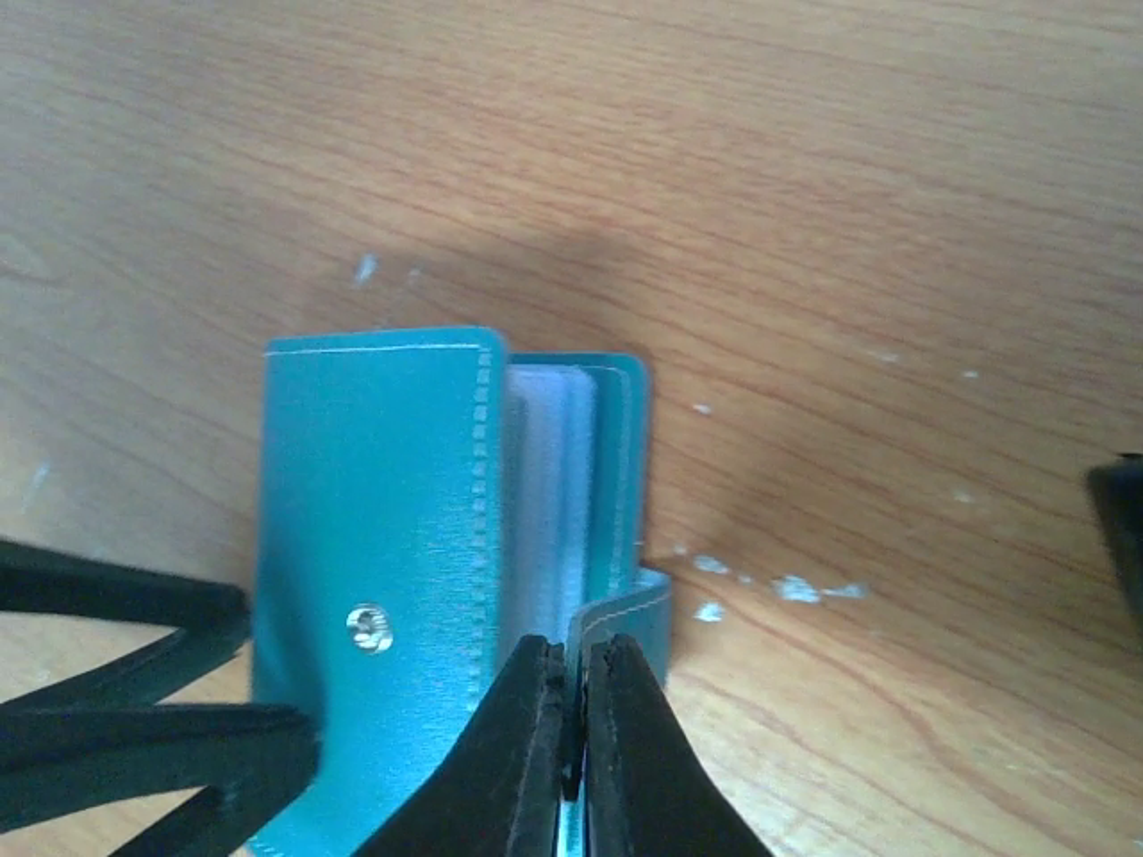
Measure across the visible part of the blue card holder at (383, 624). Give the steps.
Actual size ≈ 8.0 cm
Edge pixels: (257, 591), (669, 595)
Size in pixels = √((669 − 257)² + (595 − 591)²) = 412 px
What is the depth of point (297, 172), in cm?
17.0
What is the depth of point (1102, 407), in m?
0.112
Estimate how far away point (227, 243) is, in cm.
17.7
